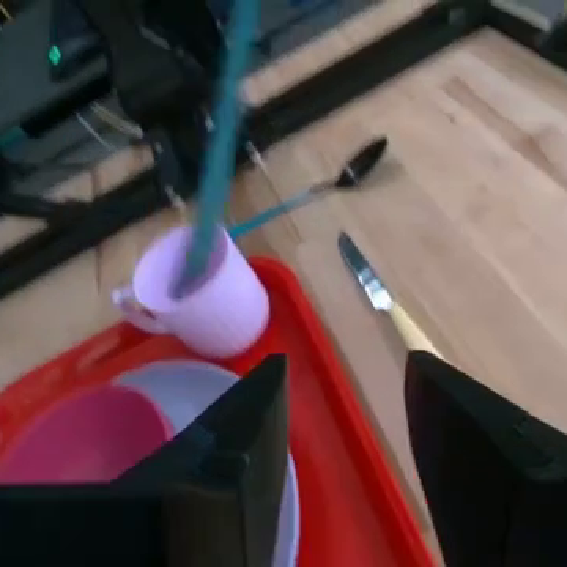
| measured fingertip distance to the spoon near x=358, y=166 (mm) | 431 |
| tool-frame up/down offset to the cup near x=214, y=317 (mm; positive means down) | 105 |
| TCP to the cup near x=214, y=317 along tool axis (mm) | 262 |
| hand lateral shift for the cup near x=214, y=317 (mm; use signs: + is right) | -73 |
